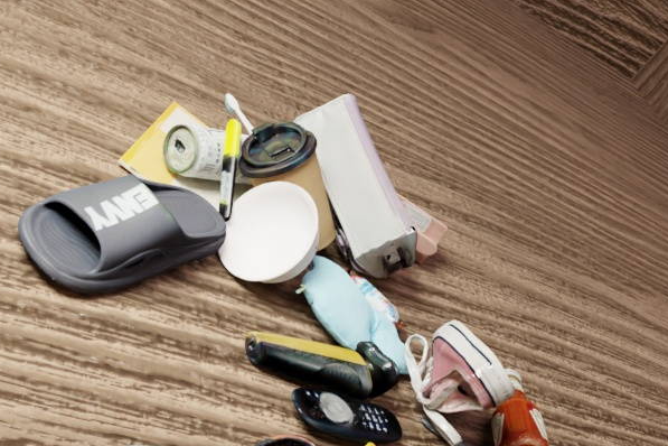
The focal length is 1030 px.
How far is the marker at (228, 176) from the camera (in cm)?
113.5
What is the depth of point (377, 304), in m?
1.21
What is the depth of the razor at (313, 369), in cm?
104.4
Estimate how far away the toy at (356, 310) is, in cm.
114.5
